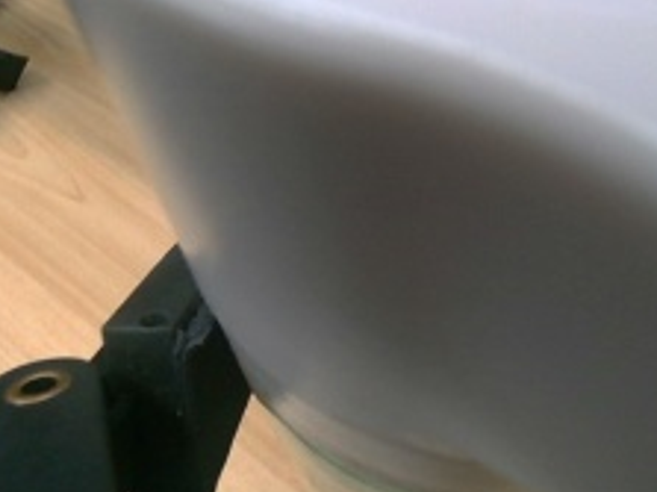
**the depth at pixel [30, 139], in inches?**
13.9 inches

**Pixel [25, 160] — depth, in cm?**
34.5 centimetres

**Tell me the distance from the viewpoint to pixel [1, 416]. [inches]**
2.7 inches

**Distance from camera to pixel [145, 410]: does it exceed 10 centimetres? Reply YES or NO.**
NO

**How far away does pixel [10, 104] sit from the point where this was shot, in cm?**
36.9 centimetres

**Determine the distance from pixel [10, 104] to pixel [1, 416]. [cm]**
34.6 centimetres

